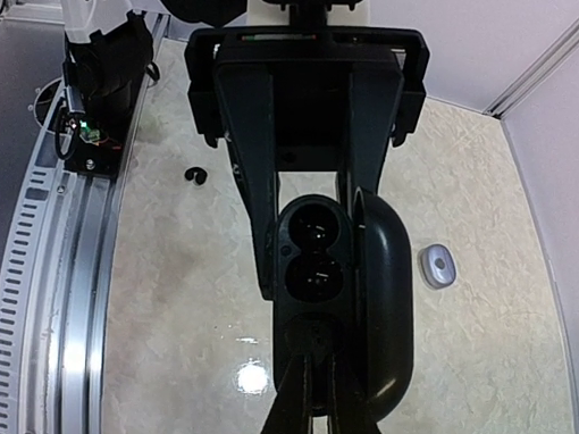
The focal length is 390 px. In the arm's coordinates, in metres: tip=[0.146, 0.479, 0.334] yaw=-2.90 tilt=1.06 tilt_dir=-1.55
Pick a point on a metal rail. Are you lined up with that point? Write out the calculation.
Metal rail: pixel (43, 391)
Where the gripper would land if lowered straight down: (318, 370)
Gap right in the image ≈ -0.167 m
Gap up in the image ≈ -0.034 m
Image right, in the arm's axes = (cos(yaw), sin(yaw)) = (cos(-2.90), sin(-2.90)) = (-0.971, -0.239)
Image up, in the arm's axes = (-sin(yaw), cos(yaw)) = (0.239, -0.971)
Move = gap right * image right + gap up * image up = -0.167 * (-0.971, -0.239) + (-0.034) * (0.239, -0.971) = (0.154, 0.073) m
New position = tip + move = (0.146, 0.479) + (0.154, 0.073) = (0.300, 0.552) m
Distance to move = sqrt(0.154^2 + 0.073^2) = 0.170 m
Lined up (within 0.02 m)? 0.170 >= 0.02, so no
